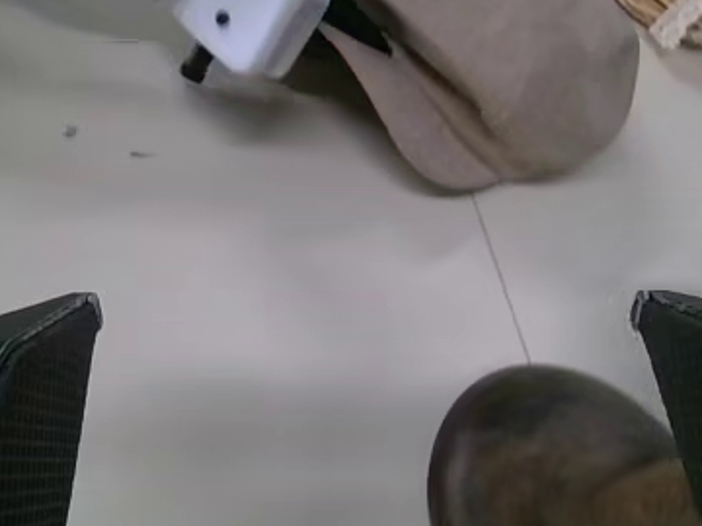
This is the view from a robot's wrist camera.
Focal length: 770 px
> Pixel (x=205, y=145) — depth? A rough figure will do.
37 cm
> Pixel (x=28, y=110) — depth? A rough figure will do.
33 cm
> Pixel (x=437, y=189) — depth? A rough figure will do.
43 cm
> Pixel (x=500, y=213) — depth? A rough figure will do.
44 cm
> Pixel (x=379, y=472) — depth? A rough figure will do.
32 cm
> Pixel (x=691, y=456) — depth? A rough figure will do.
10 cm
